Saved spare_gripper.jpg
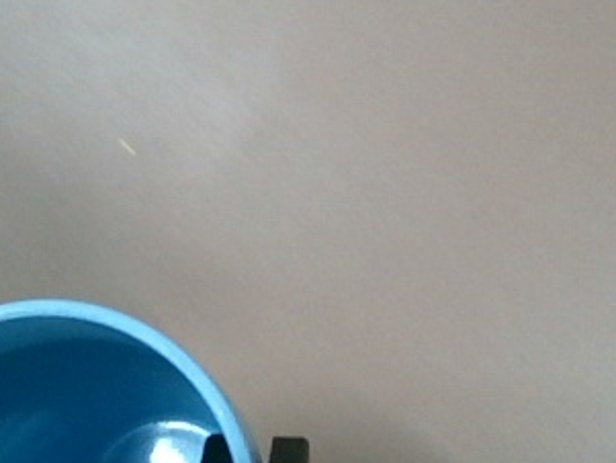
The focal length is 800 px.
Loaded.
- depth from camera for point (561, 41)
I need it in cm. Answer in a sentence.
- In this image, the depth of point (561, 41) is roughly 30 cm.
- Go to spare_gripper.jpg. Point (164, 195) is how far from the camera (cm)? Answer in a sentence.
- From the look of it, point (164, 195) is 31 cm from the camera.
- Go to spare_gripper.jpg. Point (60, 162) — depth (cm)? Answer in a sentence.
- From the look of it, point (60, 162) is 31 cm from the camera.
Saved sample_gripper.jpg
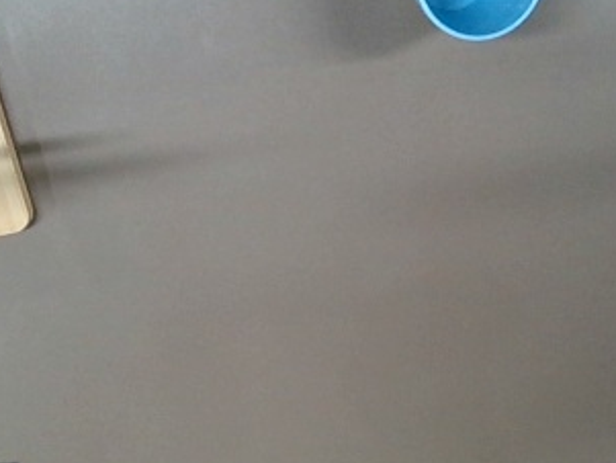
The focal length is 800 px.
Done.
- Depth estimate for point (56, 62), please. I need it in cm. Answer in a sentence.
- The camera depth at point (56, 62) is 59 cm.
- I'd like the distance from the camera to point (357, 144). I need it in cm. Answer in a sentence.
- From the lens, point (357, 144) is about 61 cm away.
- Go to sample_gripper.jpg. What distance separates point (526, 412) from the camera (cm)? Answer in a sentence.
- The distance between the lens and point (526, 412) is 67 cm.
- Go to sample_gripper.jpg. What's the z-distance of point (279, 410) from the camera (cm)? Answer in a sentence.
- The distance between the lens and point (279, 410) is 67 cm.
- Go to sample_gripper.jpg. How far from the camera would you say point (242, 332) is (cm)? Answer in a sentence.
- The camera sees point (242, 332) at a depth of 66 cm.
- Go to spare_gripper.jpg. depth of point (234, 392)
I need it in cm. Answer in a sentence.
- In camera coordinates, point (234, 392) has a depth of 30 cm.
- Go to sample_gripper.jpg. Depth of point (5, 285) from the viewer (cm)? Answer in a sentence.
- From where the picture was taken, point (5, 285) is about 65 cm away.
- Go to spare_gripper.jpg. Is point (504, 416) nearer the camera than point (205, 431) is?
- No.
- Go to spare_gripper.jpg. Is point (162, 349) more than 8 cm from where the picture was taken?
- Yes.
